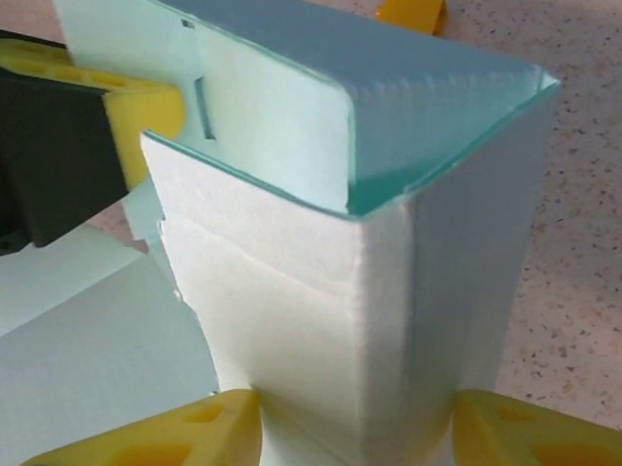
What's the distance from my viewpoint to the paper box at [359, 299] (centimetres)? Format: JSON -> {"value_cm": 6.3}
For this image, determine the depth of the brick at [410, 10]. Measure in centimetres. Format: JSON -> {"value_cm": 30.0}
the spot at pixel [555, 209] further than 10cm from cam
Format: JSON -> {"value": true}
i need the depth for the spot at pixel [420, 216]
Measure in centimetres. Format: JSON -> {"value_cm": 6.1}
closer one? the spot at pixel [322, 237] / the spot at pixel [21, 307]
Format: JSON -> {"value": "spot at pixel [322, 237]"}
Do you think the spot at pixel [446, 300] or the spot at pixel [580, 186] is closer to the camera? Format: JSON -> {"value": "spot at pixel [446, 300]"}
